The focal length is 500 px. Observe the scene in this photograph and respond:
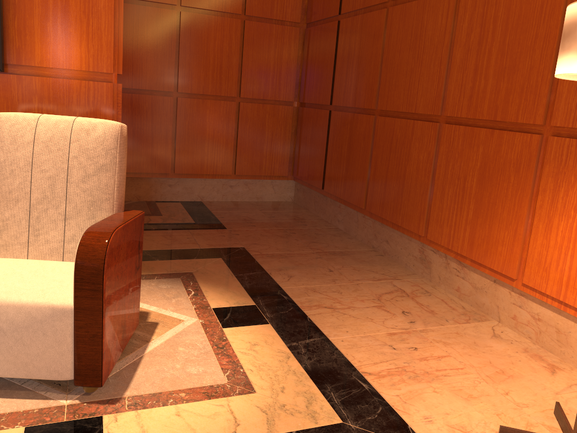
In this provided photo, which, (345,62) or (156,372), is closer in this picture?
(156,372)

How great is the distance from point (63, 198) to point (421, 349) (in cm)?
175

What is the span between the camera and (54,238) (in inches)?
82.2

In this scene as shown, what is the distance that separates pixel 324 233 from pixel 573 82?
2.42 metres

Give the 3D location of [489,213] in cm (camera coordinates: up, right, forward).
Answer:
(-9, 112, 277)

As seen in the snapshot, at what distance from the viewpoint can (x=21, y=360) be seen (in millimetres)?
1761

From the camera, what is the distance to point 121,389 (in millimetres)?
1868

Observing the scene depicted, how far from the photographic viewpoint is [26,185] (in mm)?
2072

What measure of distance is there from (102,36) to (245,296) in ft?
5.17

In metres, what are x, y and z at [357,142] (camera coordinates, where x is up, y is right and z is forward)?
(0.44, 0.57, 4.15)

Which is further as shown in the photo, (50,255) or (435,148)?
(435,148)

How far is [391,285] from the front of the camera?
321cm

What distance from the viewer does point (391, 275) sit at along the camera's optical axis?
338cm

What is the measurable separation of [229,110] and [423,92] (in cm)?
230

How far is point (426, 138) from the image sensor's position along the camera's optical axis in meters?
3.30

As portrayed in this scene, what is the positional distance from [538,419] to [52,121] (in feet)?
7.46

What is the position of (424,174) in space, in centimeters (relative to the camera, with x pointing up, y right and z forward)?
(15, 90, 332)

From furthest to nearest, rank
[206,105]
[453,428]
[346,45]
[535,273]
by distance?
[206,105] > [346,45] > [535,273] > [453,428]

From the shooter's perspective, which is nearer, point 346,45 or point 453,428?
point 453,428

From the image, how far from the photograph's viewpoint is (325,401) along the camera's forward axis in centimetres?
190

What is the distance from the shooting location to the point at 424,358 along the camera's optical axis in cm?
230

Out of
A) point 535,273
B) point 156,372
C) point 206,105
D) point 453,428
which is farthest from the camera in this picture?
point 206,105

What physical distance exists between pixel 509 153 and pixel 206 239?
224cm
